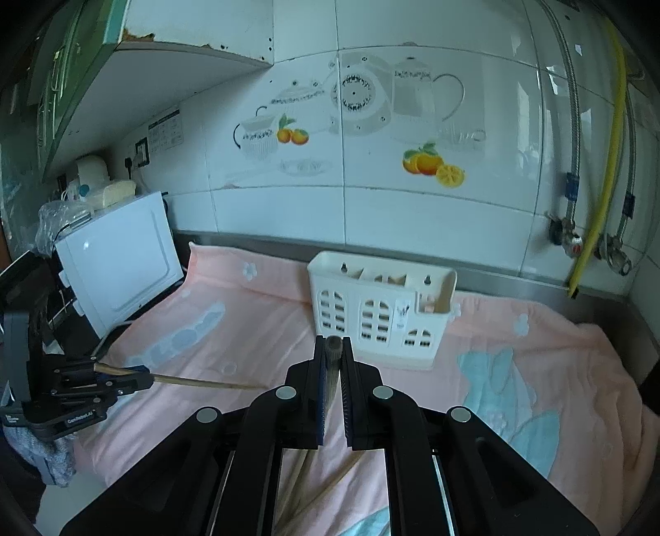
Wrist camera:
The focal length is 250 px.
Taking the counter at (536, 285) as the reference, pixel (281, 151) is farther away by 0.093 metres.
In this image, the depth of the white plastic utensil holder at (382, 307) is roughly 0.312 metres.
The distance from pixel (281, 151) to pixel (181, 128) is 0.310 metres.
Looking through the camera, pixel (512, 238) is about 0.338 metres away.
